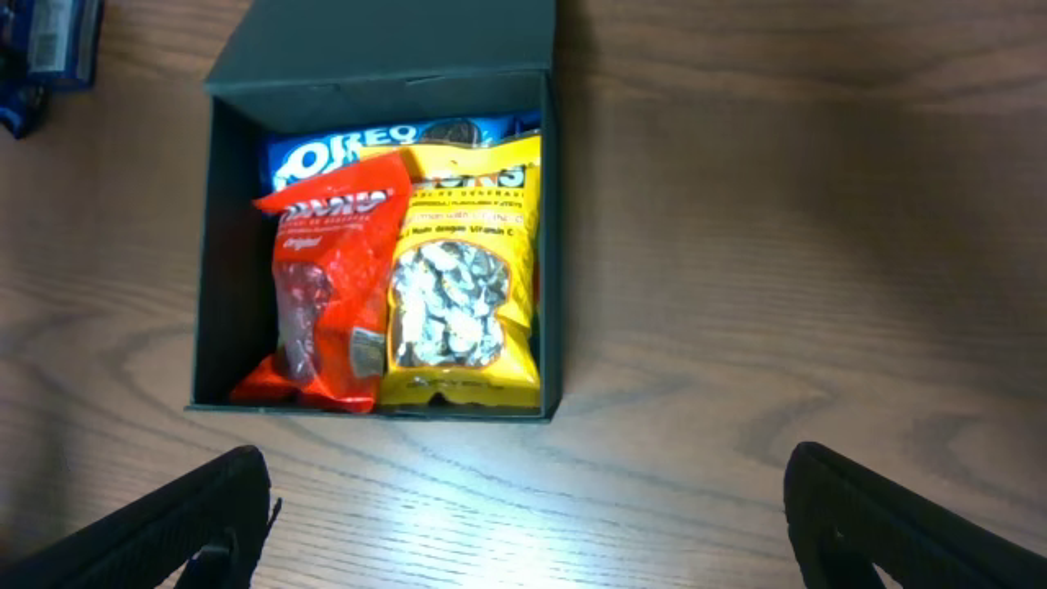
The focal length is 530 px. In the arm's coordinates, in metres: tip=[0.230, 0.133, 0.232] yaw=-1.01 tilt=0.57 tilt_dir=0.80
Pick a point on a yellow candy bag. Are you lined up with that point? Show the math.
Yellow candy bag: at (463, 259)
Where the gripper would land: (576, 396)
Offset right in the picture ~ -0.059 m
Offset up in the picture ~ 0.077 m
Picture right, in the arm's axes = (cos(yaw), sin(yaw)) = (cos(-1.01), sin(-1.01)) = (0.532, -0.847)
Picture up, in the arm's axes = (-sin(yaw), cos(yaw)) = (0.847, 0.532)
Move = offset right * picture right + offset up * picture up = -0.059 * (0.532, -0.847) + 0.077 * (0.847, 0.532) = (0.034, 0.091) m
Target = tip + move = (0.230, 0.133) + (0.034, 0.091) = (0.264, 0.224) m
Distance to move = sqrt(0.034**2 + 0.091**2) = 0.097 m
Lined up (within 0.02 m)? 0.097 >= 0.02, so no
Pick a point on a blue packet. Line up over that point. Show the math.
Blue packet: at (306, 156)
Where the gripper would land: (576, 396)
Offset right in the picture ~ -0.165 m
Offset up in the picture ~ 0.146 m
Picture right, in the arm's axes = (cos(yaw), sin(yaw)) = (cos(-1.01), sin(-1.01)) = (0.532, -0.847)
Picture up, in the arm's axes = (-sin(yaw), cos(yaw)) = (0.847, 0.532)
Move = offset right * picture right + offset up * picture up = -0.165 * (0.532, -0.847) + 0.146 * (0.847, 0.532) = (0.036, 0.217) m
Target = tip + move = (0.230, 0.133) + (0.036, 0.217) = (0.266, 0.350) m
Distance to move = sqrt(0.036**2 + 0.217**2) = 0.220 m
Lined up before moving (within 0.02 m)? 0.220 >= 0.02, so no
